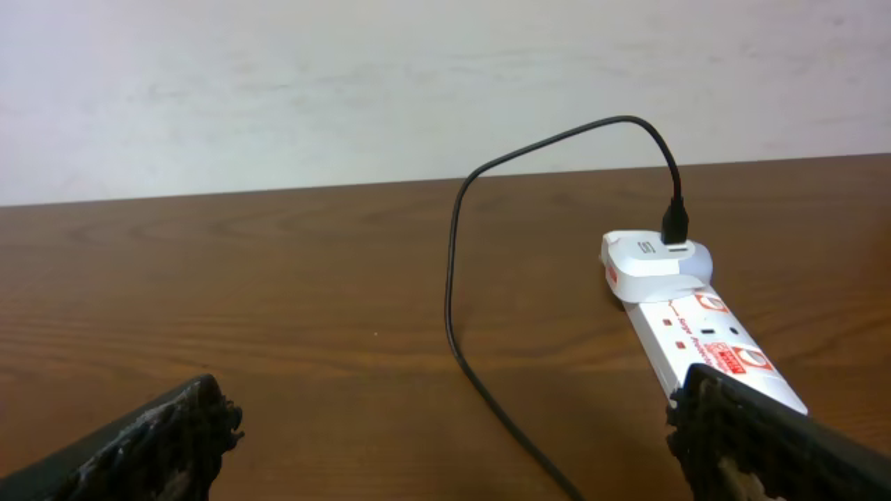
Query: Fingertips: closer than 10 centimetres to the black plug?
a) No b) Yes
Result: a)
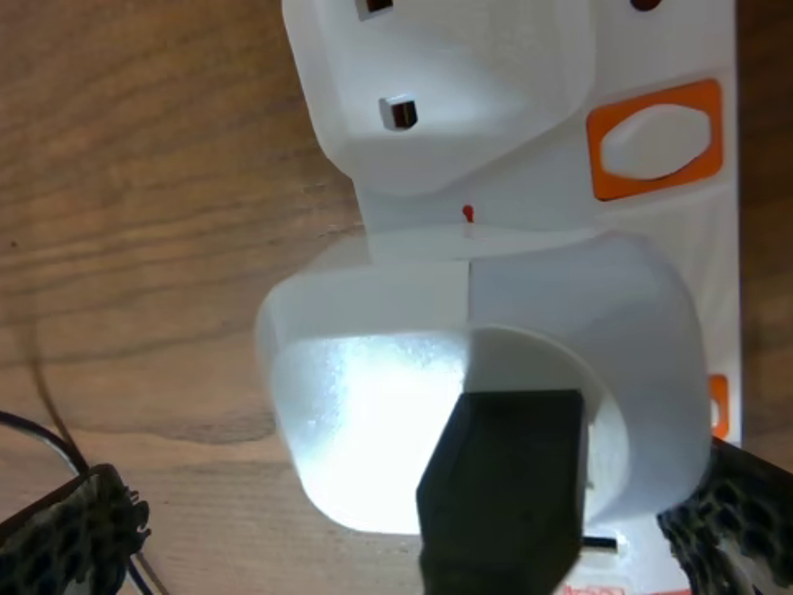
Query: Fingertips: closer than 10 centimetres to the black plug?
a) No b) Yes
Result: b)
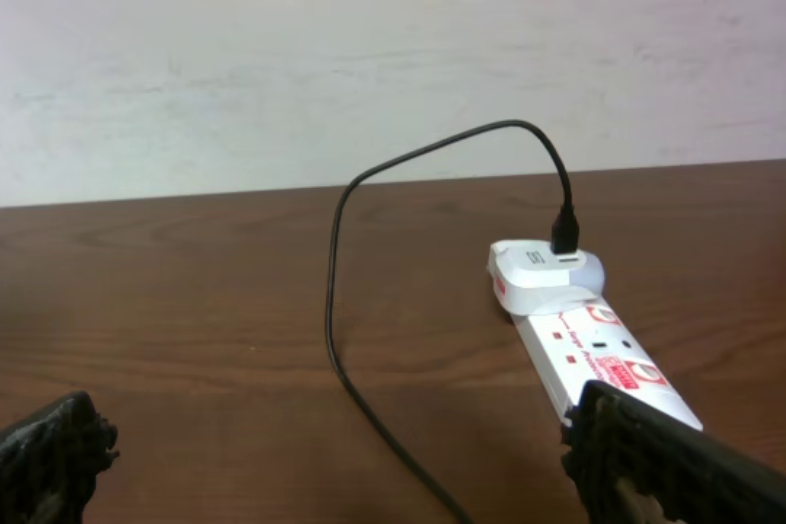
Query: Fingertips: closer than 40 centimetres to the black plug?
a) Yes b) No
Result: a)
